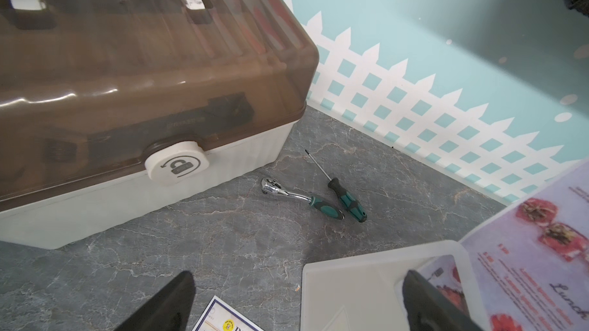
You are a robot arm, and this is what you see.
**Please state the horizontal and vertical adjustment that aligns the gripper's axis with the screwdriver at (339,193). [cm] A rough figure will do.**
Right 8 cm, then down 14 cm.

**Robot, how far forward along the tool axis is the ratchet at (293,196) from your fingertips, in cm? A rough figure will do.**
24 cm.

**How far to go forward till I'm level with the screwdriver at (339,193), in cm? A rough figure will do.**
26 cm.

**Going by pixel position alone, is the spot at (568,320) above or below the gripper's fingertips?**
Below.

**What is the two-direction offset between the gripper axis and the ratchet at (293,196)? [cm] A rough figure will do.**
Left 1 cm, then down 13 cm.

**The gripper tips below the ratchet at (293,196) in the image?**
Yes.

